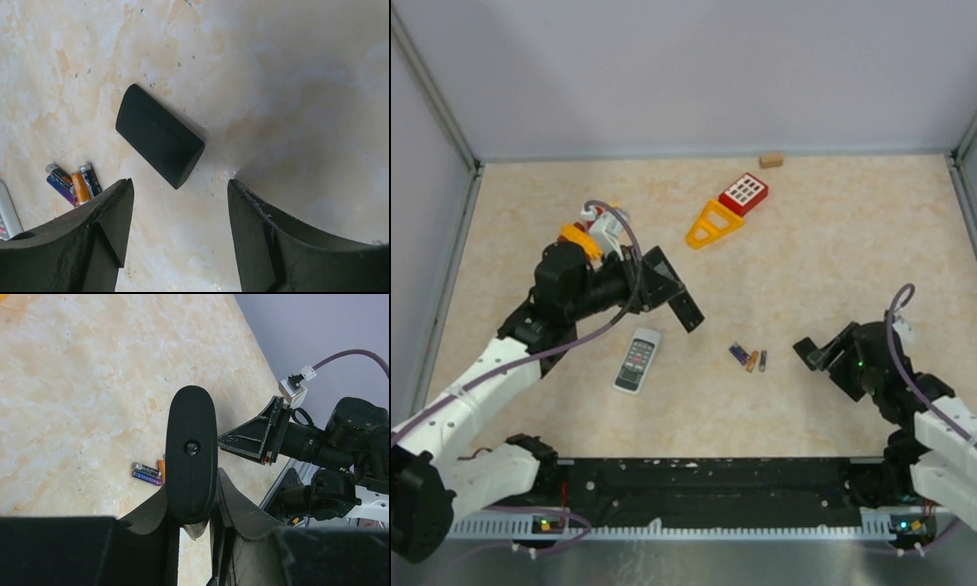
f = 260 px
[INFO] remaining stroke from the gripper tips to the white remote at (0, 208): 7.9 centimetres
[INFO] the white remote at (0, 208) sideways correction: 23.8 centimetres left
